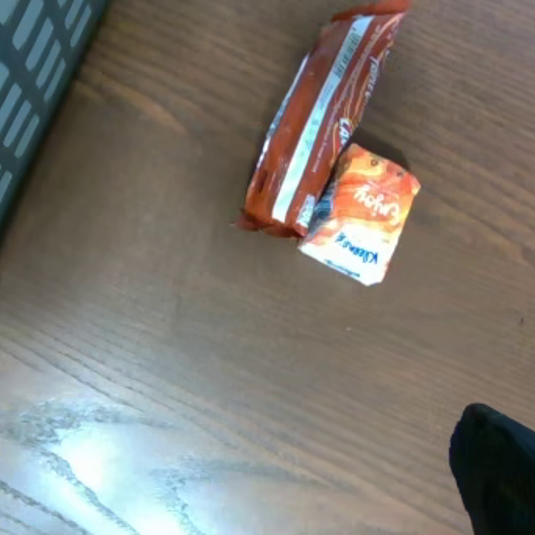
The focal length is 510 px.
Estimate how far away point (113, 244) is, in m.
0.335
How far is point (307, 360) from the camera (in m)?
0.331
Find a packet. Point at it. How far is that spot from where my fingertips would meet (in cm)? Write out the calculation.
Where the fingertips would meet: pixel (200, 434), depth ≈ 9.5 cm
Packet: pixel (318, 118), depth ≈ 31.0 cm
Forward = object depth − fingertip depth = 31.0 − 9.5 = 21.5 cm
Right of the fingertips ≈ 7.0 cm
Down from the fingertips ≈ -11.7 cm
Distance = √(forward² + right² + down²) = √(21.5² + 7.0² + (-11.7)²) = 25.5 cm
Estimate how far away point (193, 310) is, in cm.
33.2
